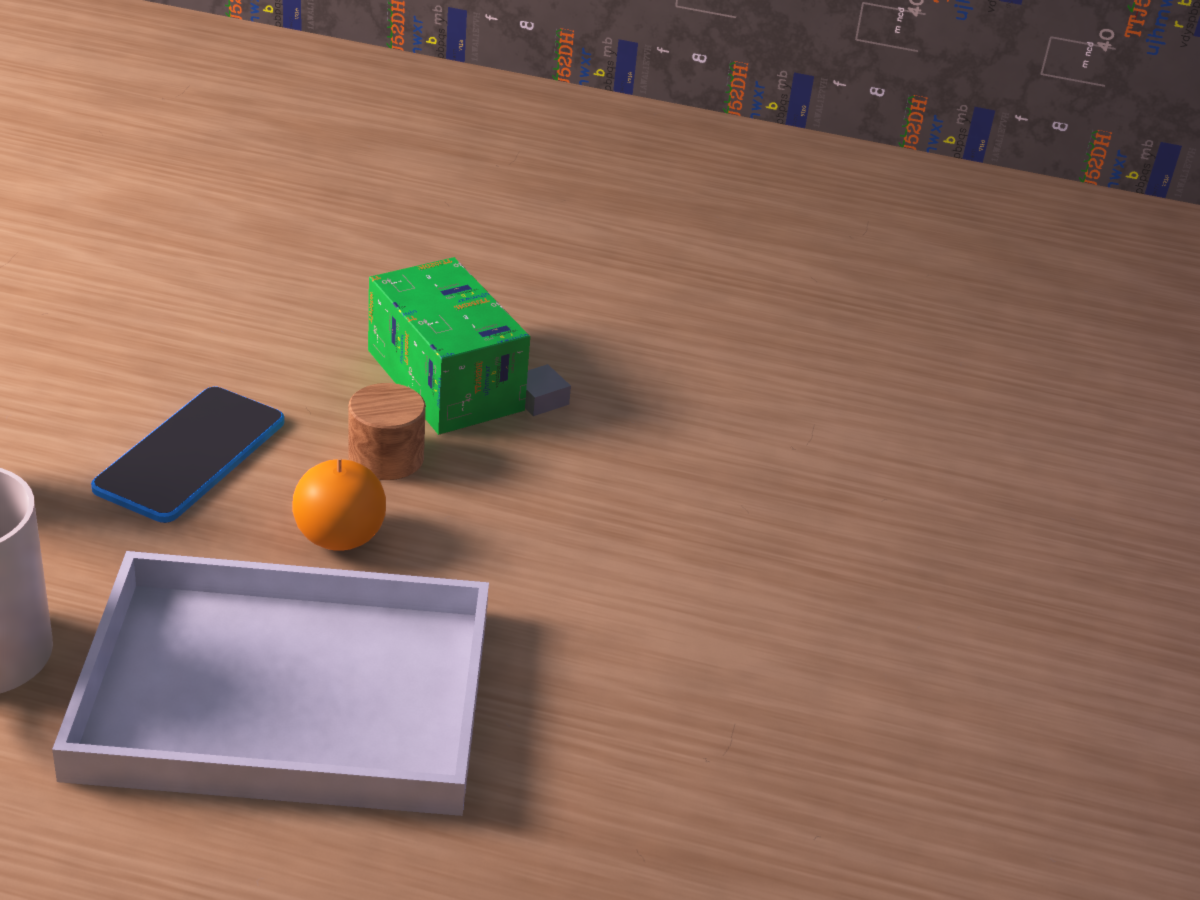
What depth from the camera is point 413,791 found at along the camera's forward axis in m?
1.004

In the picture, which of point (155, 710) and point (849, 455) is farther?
point (849, 455)

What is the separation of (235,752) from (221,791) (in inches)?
1.21

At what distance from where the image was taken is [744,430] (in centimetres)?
133.4

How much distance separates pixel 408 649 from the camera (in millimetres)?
1114

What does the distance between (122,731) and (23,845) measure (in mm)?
92

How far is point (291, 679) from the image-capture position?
1084 millimetres

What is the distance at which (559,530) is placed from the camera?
1223mm

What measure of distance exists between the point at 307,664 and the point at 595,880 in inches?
9.19

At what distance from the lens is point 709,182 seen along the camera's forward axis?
5.368 ft

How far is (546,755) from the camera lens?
3.469ft

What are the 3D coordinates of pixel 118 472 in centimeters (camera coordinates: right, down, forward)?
(-32.9, 1.5, 121.8)

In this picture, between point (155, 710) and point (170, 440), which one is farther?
point (170, 440)

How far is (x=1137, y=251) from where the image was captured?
1604mm

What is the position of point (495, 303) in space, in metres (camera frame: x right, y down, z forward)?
(-0.077, -0.108, 1.317)

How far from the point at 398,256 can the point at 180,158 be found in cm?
24.7

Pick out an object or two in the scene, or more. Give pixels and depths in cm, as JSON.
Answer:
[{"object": "tray", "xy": [279, 685], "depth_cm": 107.9}, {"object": "block", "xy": [545, 390], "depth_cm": 132.3}]

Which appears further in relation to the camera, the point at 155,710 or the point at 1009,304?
the point at 1009,304
